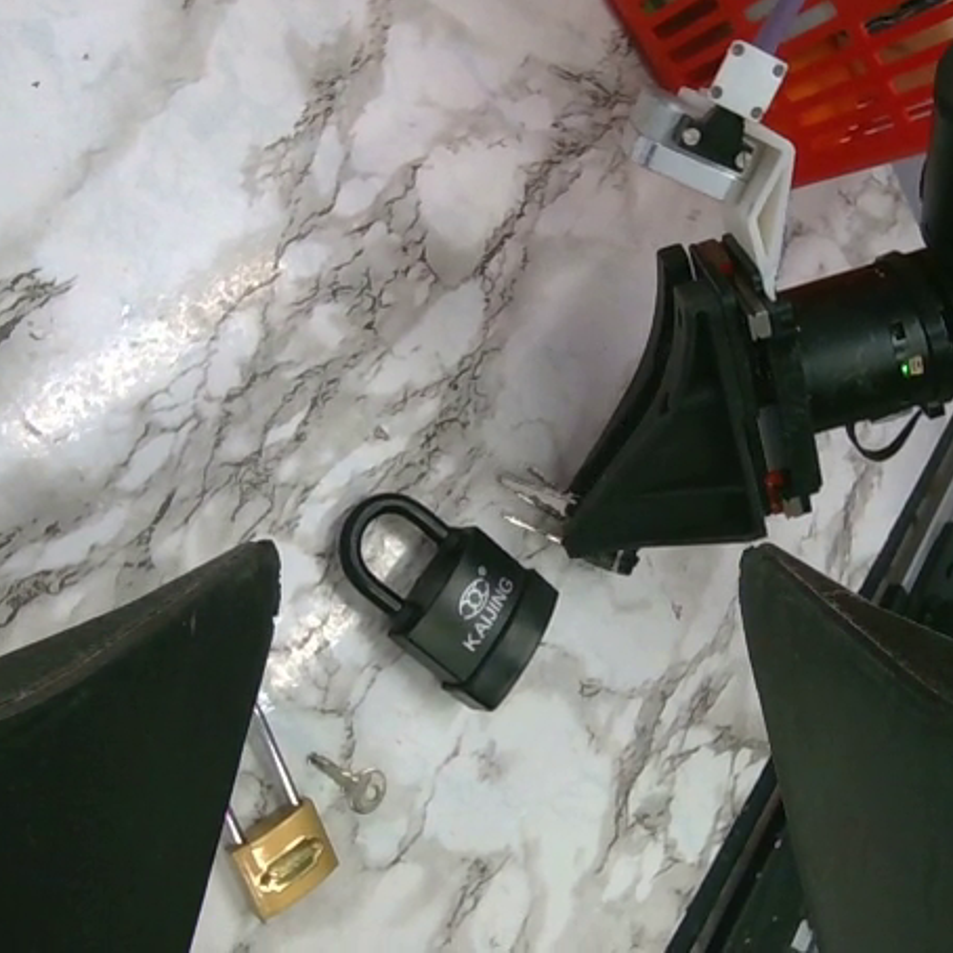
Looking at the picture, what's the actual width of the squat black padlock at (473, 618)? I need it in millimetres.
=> That'd be about 52mm.
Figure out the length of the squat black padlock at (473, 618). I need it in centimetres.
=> It's about 8.7cm long.
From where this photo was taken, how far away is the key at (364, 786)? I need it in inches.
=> Somewhere near 11.8in.
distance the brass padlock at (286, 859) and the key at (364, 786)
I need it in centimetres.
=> I'd say 3.9cm.
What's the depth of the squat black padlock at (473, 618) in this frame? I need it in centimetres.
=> Its depth is about 30.8cm.
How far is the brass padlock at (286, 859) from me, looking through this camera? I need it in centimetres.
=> Somewhere near 26.9cm.
